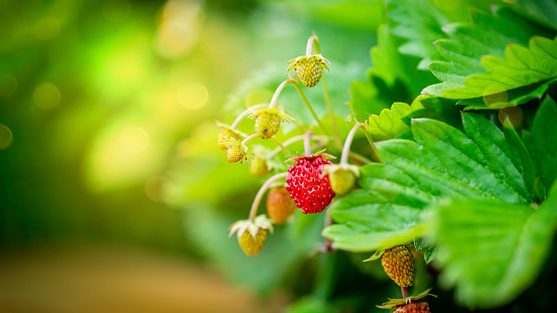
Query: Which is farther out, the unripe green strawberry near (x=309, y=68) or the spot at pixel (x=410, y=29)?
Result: The spot at pixel (x=410, y=29)
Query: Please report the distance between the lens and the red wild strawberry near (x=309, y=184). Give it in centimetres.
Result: ~14.6 cm
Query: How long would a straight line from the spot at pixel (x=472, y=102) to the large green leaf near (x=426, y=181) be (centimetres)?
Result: ~2.7 cm
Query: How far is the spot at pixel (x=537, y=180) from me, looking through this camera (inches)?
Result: ~5.4 in
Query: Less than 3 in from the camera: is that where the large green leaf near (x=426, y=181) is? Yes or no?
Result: No
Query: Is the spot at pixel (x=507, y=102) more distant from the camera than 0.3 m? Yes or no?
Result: No
